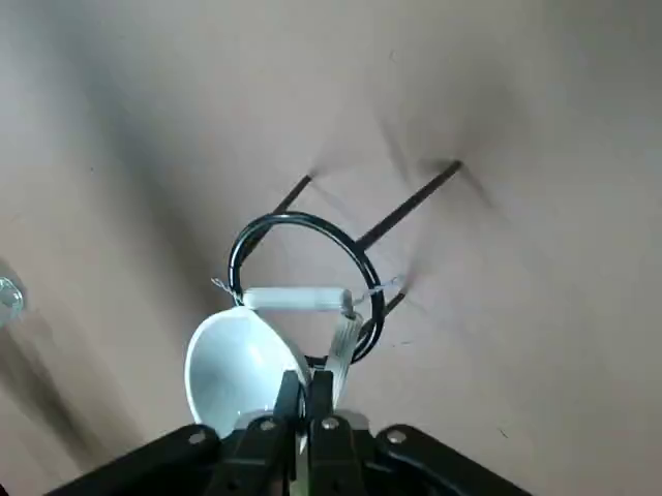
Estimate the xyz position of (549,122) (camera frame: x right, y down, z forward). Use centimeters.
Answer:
(12.5, -7.3, 22.8)

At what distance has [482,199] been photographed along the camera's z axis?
26.0cm

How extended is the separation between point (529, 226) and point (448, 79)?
105mm

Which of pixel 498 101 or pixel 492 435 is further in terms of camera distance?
pixel 492 435

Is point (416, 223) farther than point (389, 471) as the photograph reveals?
Yes

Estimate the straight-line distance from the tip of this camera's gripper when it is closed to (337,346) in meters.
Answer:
0.02

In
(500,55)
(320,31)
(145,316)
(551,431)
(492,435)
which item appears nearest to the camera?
(500,55)

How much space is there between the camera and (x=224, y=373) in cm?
17.3

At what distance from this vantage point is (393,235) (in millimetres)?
295

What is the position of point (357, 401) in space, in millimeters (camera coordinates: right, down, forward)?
(23, 142, 373)

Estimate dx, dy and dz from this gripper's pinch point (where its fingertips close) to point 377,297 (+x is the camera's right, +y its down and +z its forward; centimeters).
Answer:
(2.7, -3.5, 0.9)

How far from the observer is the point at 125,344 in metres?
0.51

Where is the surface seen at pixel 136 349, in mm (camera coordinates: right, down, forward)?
(-247, 126, 501)

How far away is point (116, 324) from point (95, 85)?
0.29 meters

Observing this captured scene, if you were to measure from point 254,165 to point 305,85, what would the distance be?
0.255ft

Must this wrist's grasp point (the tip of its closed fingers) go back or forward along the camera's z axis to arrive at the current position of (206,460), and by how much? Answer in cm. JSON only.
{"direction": "back", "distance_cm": 5.8}

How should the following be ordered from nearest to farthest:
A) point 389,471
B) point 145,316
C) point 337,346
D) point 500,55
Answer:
point 389,471
point 337,346
point 500,55
point 145,316

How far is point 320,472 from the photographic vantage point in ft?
0.27

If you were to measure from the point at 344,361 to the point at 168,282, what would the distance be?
31.6cm

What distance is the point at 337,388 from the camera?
158 millimetres

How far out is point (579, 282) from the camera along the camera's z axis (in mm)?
253

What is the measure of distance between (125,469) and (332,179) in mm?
238

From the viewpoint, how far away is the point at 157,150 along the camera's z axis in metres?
0.36

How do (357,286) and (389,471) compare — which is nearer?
(389,471)

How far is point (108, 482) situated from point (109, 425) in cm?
64.4

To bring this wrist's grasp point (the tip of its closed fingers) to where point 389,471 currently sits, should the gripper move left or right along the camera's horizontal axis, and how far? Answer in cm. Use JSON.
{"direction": "right", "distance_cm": 2.3}

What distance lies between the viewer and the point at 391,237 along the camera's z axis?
0.30 m
